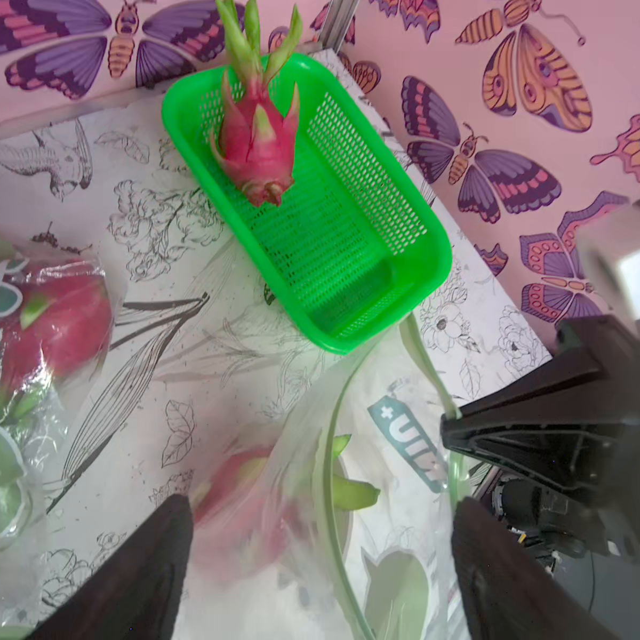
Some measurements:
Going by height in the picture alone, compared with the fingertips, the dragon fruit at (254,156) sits higher.
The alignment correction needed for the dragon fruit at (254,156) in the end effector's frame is 86 mm to the left and 50 mm up.
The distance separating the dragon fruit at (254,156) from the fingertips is 424 mm.
